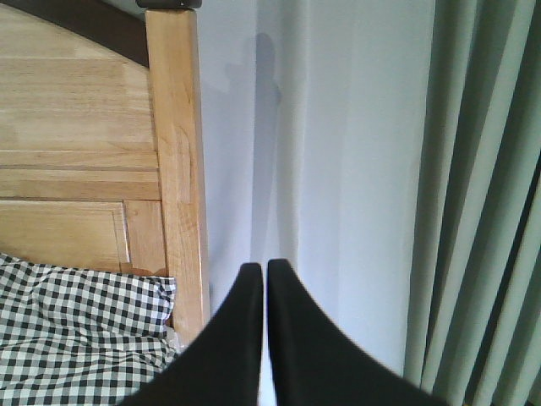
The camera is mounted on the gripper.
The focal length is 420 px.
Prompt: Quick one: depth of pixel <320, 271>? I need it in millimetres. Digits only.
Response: 810

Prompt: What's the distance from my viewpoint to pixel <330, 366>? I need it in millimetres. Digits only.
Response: 68

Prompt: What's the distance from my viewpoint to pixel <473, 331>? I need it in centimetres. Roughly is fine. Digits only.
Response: 99

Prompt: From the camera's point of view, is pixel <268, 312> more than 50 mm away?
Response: Yes

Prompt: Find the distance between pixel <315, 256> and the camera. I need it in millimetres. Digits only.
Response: 793

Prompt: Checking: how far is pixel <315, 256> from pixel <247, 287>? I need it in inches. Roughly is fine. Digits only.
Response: 28

